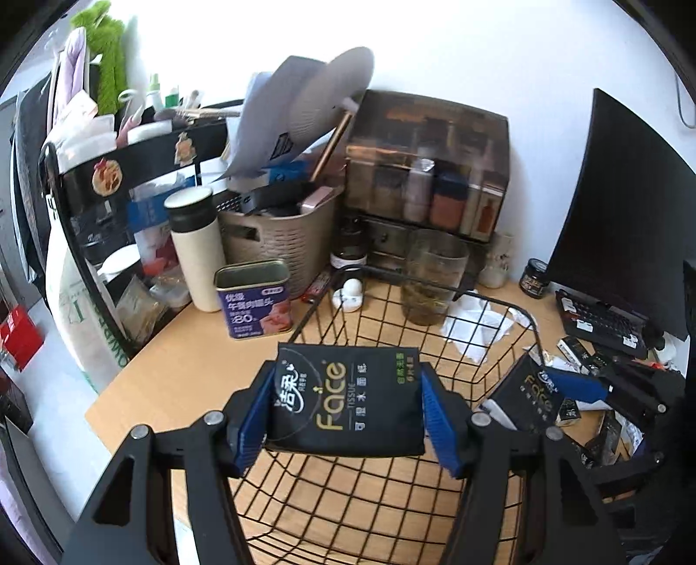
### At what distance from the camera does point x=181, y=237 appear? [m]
About 0.284 m.

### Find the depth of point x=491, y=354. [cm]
About 34.1 cm.

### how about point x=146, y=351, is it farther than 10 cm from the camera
Yep.

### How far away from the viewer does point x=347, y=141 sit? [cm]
About 34.5 cm.

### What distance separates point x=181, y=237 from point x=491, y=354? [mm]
About 451 mm.

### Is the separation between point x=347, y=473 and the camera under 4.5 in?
Nope.

